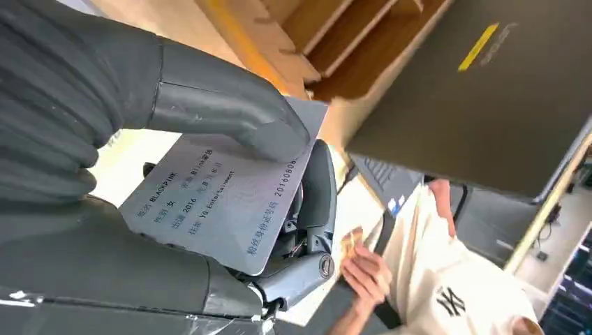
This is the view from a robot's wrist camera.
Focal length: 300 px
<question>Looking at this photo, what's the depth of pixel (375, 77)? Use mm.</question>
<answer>Pixel (375, 77) has a depth from the camera of 250 mm.</answer>
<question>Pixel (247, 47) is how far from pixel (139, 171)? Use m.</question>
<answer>Pixel (139, 171) and pixel (247, 47) sit about 0.147 m from each other.</answer>
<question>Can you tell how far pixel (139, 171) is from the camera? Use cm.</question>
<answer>The depth of pixel (139, 171) is 27.3 cm.</answer>
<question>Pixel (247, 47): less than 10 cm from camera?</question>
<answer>no</answer>
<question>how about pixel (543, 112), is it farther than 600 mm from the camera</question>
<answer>no</answer>
